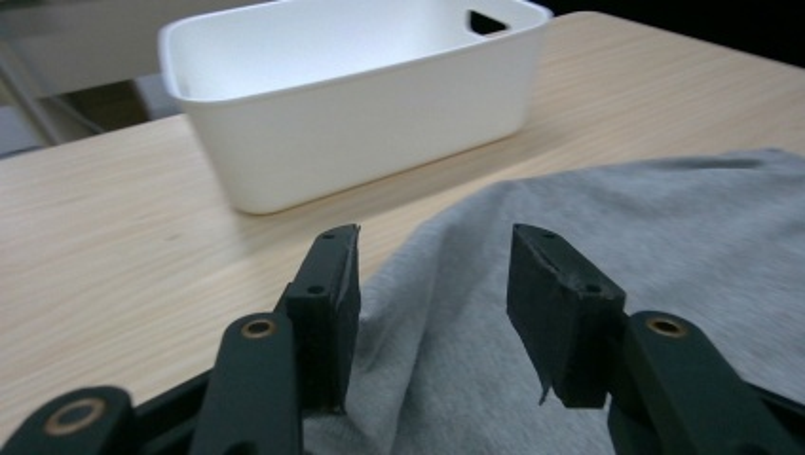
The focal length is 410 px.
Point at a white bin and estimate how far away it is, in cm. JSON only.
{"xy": [333, 90], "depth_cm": 24.9}
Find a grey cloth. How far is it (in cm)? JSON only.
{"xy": [686, 224], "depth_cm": 27.0}
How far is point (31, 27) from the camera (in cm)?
121.2
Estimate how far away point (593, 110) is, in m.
0.394
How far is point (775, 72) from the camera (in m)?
0.437
